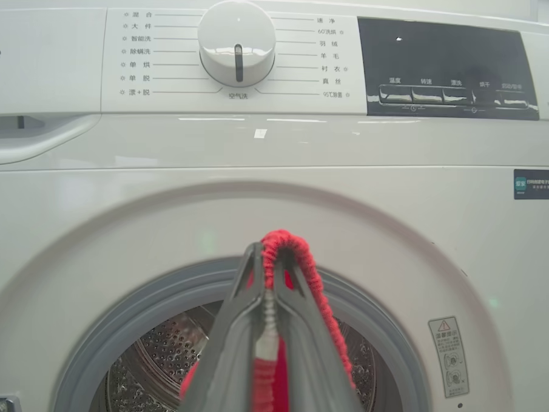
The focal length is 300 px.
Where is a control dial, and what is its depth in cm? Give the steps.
Position in the image: (237, 42)
Edge pixels: (198, 43), (276, 43)
Apparent size = 276 - 198 = 78 px
Actual size ≈ 5.0 cm
Depth = focal length · actual size / apparent size = 300 · 5.0 / 78 = 19.2 cm
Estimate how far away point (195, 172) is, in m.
0.210
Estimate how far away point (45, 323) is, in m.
0.214
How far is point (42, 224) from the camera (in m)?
0.201
